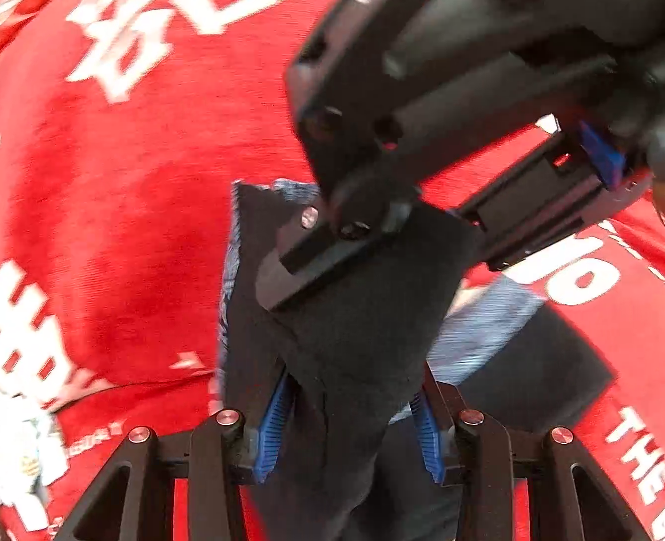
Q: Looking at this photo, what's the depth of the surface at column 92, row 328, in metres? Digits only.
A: 0.249
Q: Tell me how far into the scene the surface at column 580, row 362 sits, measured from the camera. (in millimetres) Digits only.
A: 192
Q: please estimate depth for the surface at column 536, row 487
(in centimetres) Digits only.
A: 5.0
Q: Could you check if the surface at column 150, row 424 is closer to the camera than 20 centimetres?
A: no
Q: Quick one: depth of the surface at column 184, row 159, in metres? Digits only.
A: 0.238
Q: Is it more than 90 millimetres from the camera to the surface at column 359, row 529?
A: yes
